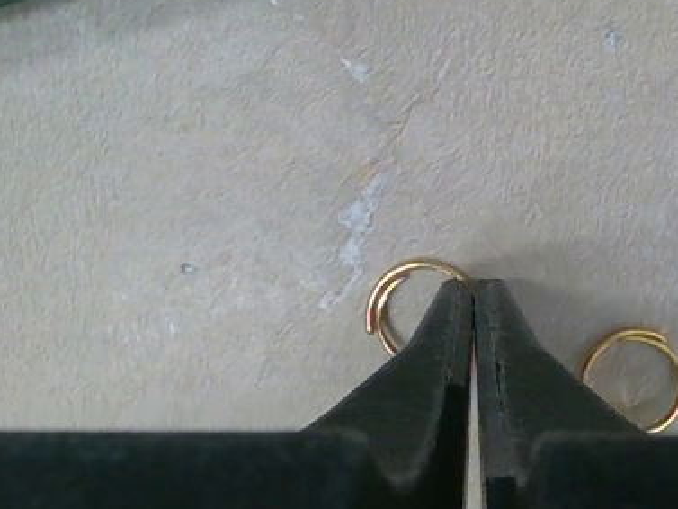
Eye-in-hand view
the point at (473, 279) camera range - 150 mm
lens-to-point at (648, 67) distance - 129 mm
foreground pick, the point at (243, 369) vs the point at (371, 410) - the point at (371, 410)
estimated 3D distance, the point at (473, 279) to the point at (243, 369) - 52 mm
